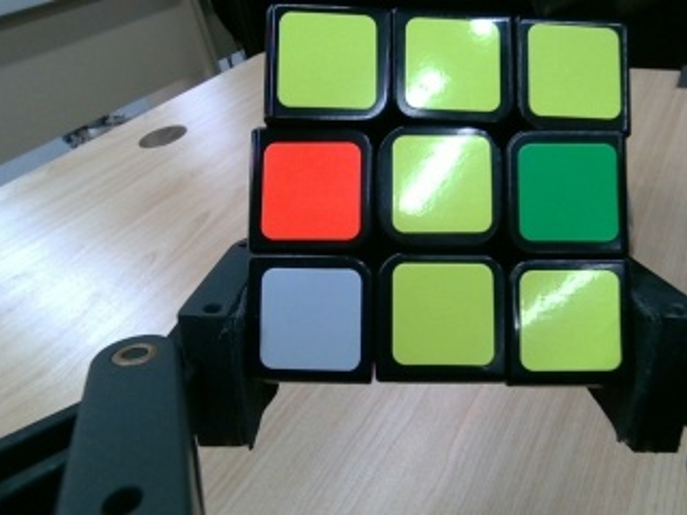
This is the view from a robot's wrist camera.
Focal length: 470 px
**Question:** Length of the straight line joining the cube at pixel column 443, row 202 and the spot at column 293, row 249?
**Answer:** About 2.6 cm

**Question:** Length of the straight line joining the spot at column 569, row 415 and the spot at column 134, row 54?
**Answer:** About 175.9 cm

**Question:** Length of the straight line joining the spot at column 7, row 59 and the spot at column 172, row 262?
**Answer:** About 140.3 cm

**Question:** Length of the straight line joining the spot at column 449, row 365 and the spot at column 402, row 344?
**Answer:** About 0.8 cm

**Question:** At what distance from the camera does the cube at pixel column 443, row 202 appear?
**Answer:** About 7.6 cm

**Question:** So which is further, the spot at column 172, row 262 or the spot at column 449, row 365?
**Answer:** The spot at column 172, row 262

